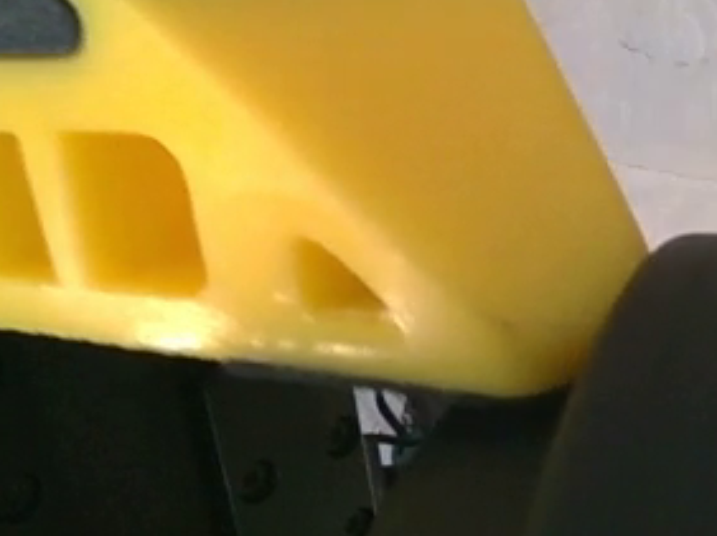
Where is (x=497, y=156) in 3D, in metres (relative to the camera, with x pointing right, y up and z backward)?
(0.009, 0.007, -0.065)

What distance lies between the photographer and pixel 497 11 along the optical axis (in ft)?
0.234

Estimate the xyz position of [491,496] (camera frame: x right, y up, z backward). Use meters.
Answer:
(0.008, -0.014, -0.062)

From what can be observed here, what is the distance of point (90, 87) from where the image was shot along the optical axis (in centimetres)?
6.5

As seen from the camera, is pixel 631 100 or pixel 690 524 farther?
pixel 631 100

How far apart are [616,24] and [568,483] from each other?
0.452m

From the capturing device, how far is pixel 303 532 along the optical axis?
145 mm

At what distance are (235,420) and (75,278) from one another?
68 mm

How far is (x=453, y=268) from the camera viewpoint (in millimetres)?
59

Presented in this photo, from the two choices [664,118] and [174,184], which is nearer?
[174,184]

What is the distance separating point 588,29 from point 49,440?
1.397 feet

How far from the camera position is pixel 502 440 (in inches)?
2.59

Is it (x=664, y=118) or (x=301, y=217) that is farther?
(x=664, y=118)

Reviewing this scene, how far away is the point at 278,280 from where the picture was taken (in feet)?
0.204

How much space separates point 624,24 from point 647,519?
0.451 m

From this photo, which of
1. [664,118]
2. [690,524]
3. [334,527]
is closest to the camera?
[690,524]

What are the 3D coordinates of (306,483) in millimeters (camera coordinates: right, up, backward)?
(-7, -31, -144)

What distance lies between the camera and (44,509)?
0.407 feet

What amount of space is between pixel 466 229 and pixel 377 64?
1.2 centimetres

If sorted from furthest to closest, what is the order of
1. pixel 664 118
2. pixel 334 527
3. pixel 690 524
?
1. pixel 664 118
2. pixel 334 527
3. pixel 690 524

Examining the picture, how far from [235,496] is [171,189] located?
7.7cm

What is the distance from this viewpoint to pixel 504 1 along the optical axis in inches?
2.85

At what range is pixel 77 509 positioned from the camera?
4.98 inches
